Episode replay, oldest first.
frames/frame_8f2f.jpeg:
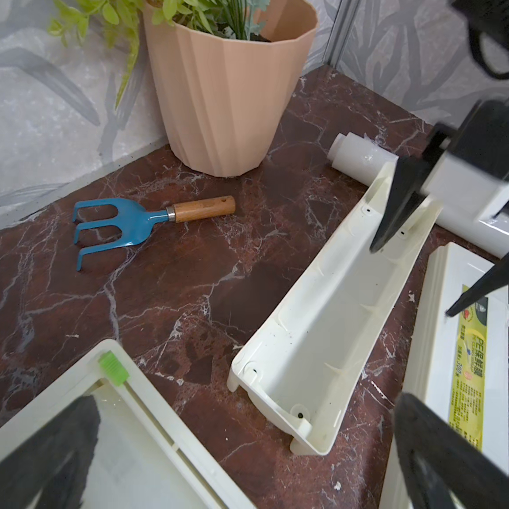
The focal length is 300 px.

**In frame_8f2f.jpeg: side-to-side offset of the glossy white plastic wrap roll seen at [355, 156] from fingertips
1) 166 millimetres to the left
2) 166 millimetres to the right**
2)

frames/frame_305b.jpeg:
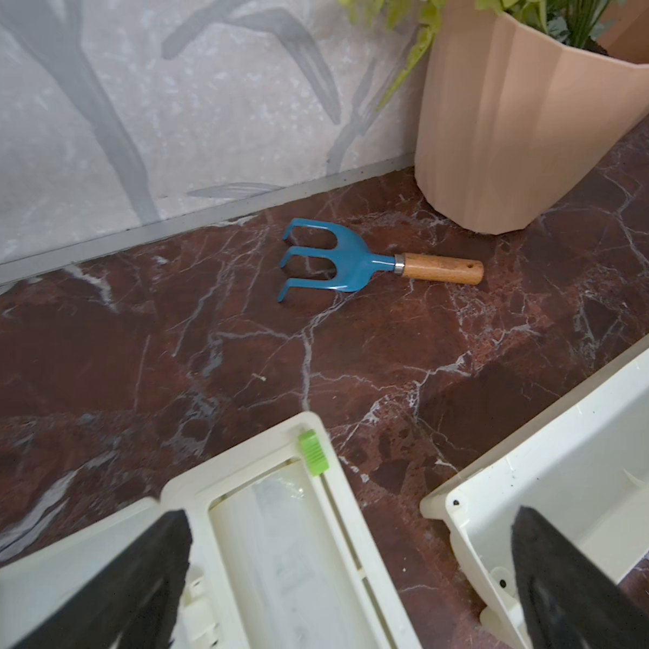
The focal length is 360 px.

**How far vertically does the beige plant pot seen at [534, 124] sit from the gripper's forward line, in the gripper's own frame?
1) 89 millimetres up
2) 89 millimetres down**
1)

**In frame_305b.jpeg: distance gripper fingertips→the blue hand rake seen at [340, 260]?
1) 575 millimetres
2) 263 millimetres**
2)

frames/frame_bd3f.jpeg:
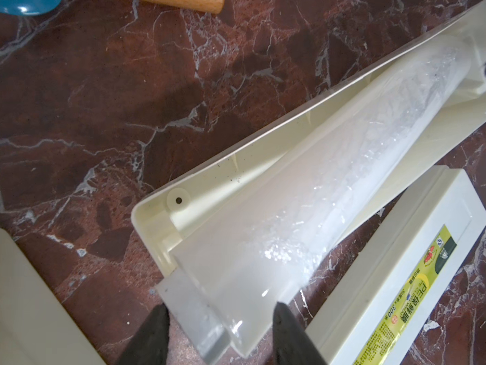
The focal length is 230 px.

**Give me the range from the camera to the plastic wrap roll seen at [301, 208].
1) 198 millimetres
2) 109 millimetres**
2)

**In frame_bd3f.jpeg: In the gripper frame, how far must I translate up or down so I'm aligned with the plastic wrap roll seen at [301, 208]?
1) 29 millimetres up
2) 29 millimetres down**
1)

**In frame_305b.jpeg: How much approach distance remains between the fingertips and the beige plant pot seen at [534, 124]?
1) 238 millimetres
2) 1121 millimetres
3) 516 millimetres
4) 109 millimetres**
1)

